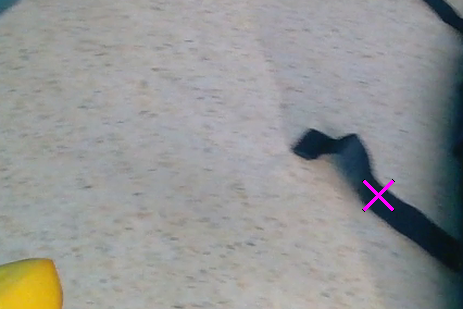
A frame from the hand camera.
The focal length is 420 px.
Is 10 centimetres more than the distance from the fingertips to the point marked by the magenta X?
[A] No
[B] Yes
[A]
